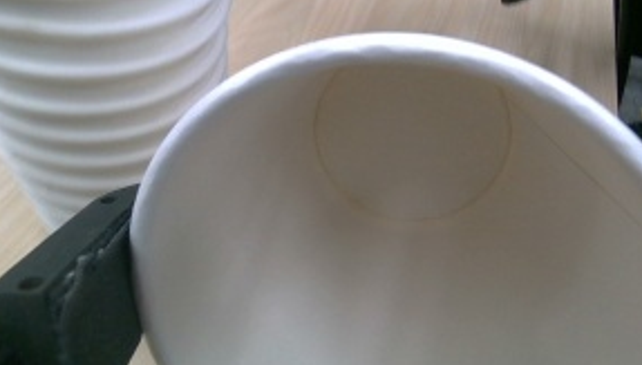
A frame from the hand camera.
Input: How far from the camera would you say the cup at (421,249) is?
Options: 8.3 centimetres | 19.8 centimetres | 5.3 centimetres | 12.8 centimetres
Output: 12.8 centimetres
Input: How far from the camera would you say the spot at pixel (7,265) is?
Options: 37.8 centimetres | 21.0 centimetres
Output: 21.0 centimetres
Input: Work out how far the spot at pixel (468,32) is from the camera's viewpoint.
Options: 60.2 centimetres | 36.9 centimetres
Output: 36.9 centimetres
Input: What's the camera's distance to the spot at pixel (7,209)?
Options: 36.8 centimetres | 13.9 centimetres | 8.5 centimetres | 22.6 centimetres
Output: 22.6 centimetres
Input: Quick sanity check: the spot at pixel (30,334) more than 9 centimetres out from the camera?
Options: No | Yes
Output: No
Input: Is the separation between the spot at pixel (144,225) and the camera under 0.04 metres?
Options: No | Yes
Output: No
